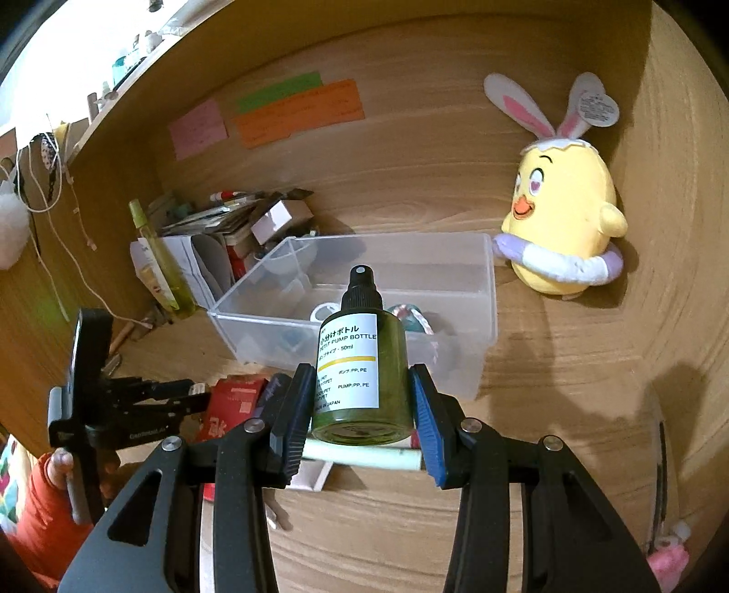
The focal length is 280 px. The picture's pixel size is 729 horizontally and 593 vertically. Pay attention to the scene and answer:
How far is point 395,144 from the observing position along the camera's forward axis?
344mm

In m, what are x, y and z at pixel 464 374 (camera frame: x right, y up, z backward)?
(0.076, -0.052, -0.189)

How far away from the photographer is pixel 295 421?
0.081m

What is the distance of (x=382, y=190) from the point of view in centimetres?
39.2

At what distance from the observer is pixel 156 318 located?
16.88 inches

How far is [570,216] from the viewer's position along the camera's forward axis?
0.647 ft

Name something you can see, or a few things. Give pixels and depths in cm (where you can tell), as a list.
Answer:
- yellow chick plush [565,228]: 20.4 cm
- green pump bottle [360,360]: 10.3 cm
- clear plastic bin [482,319]

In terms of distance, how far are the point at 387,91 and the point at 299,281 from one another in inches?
11.52

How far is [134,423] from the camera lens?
0.476 feet

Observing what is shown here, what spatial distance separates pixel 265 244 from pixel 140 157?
392 mm

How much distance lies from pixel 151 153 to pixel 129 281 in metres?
0.287

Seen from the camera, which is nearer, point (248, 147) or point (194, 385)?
point (194, 385)

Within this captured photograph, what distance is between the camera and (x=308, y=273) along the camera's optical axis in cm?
39.0

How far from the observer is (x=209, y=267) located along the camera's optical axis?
371mm

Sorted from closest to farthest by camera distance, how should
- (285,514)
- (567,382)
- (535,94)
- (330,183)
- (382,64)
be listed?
(285,514)
(567,382)
(535,94)
(382,64)
(330,183)

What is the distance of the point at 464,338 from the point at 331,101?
360 millimetres

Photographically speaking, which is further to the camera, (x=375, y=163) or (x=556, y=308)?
(x=375, y=163)

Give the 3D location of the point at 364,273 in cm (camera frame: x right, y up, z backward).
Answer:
(0.3, 1.6, -14.9)
